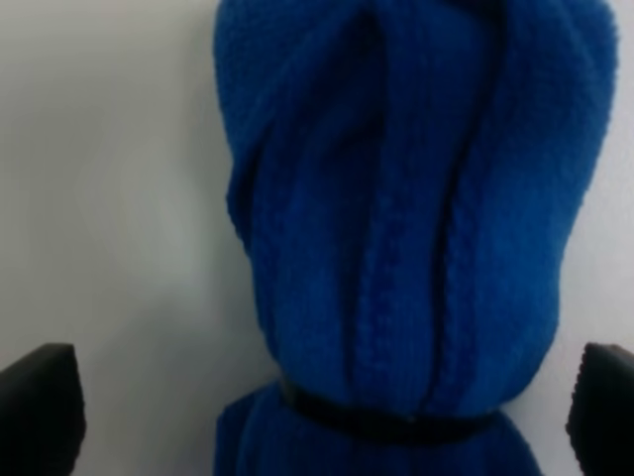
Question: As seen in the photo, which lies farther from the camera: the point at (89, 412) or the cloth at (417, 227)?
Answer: the point at (89, 412)

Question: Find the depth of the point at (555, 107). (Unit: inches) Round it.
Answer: 4in

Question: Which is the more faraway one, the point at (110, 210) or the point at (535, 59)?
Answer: the point at (110, 210)

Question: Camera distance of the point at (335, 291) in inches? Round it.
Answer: 4in

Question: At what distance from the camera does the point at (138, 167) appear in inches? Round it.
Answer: 6in

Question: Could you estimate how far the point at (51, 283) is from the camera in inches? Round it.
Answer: 6in

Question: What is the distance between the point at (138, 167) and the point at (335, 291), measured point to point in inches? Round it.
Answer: 3in

